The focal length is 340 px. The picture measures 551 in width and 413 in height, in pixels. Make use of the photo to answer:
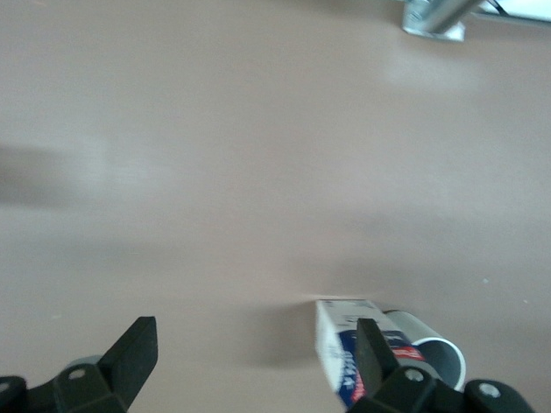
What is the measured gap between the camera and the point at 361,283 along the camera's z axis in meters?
0.47

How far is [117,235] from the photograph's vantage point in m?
0.45

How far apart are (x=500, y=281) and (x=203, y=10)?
1.836 ft

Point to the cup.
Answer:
(429,342)

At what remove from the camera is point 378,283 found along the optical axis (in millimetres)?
476

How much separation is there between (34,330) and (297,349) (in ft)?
1.17

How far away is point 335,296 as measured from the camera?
18.65 inches

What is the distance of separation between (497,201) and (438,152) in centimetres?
11.3

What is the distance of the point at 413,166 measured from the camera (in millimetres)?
471

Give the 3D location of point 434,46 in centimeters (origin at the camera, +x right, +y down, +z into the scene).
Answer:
(21.8, -22.0, 46.4)

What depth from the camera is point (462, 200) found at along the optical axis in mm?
478

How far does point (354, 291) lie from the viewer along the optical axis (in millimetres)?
475

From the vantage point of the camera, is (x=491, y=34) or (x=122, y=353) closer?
(x=122, y=353)

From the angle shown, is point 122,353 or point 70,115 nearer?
point 122,353

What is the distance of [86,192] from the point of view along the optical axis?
1.461ft

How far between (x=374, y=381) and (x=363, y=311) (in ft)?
1.08

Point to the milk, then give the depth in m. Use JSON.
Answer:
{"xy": [339, 342], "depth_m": 0.360}

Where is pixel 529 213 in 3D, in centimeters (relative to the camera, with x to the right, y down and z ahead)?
(36.8, 1.0, 48.5)

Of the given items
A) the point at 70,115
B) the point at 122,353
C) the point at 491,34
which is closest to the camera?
the point at 122,353
